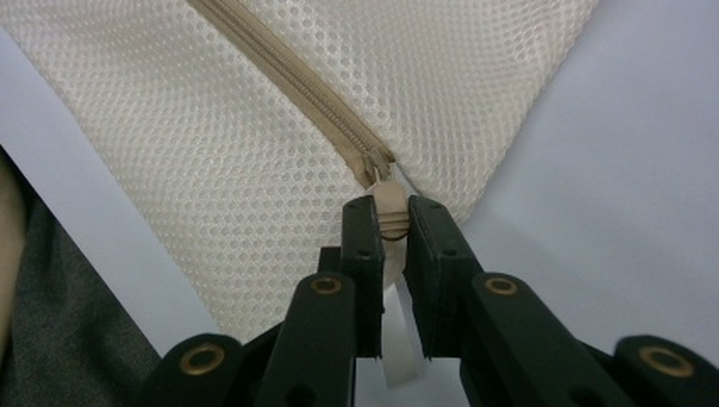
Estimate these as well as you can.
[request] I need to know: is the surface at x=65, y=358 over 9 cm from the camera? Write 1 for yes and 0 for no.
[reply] 1
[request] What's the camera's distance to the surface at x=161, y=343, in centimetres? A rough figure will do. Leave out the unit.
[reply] 14
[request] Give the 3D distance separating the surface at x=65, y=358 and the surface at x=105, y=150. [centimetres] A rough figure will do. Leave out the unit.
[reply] 11
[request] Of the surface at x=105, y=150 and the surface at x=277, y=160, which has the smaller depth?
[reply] surface at x=277, y=160
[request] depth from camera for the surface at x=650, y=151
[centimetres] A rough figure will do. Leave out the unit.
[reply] 14
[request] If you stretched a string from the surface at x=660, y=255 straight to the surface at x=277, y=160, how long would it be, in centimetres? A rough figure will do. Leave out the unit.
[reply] 13
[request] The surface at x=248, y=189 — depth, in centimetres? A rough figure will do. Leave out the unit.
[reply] 11
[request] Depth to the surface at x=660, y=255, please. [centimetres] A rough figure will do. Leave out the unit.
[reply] 13
